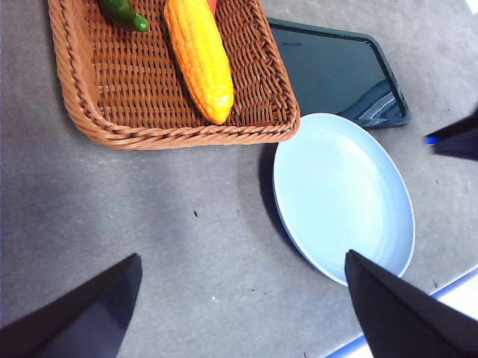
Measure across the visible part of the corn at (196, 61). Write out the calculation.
True size ≈ 4.5 cm
Edges: (179, 65), (226, 55)
Apparent size = √((226 − 179)² + (65 − 55)²) = 48 px
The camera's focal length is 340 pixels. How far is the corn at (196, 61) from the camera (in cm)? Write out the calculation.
Distance = focal length × true size / apparent size = 340 × 4.5 / 48 = 31.9 cm
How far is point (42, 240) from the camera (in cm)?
23.4
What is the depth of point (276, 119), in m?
0.327
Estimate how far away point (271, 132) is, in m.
0.299
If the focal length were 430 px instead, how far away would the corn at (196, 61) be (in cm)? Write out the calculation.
Distance = focal length × true size / apparent size = 430 × 4.5 / 48 = 40.3 cm
